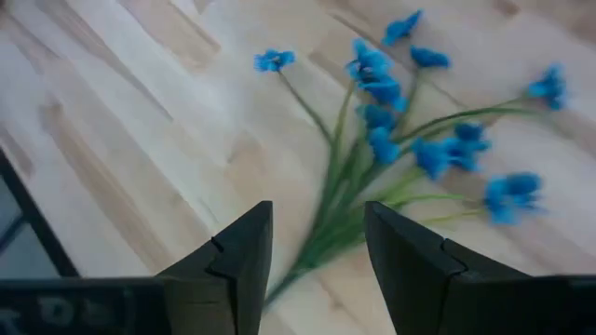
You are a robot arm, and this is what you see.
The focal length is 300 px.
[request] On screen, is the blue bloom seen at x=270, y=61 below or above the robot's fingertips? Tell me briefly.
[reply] In the photo, the blue bloom seen at x=270, y=61 is above the robot's fingertips.
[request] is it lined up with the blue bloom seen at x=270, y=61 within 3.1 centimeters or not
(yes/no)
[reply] no
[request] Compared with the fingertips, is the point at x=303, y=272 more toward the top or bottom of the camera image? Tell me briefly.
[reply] The point at x=303, y=272 is nearer the bottom of the camera image than the fingertips.
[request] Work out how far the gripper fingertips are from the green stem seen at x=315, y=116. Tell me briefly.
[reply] 16.7 centimeters.
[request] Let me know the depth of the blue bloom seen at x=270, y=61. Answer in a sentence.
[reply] I'd say 23.9 centimeters.
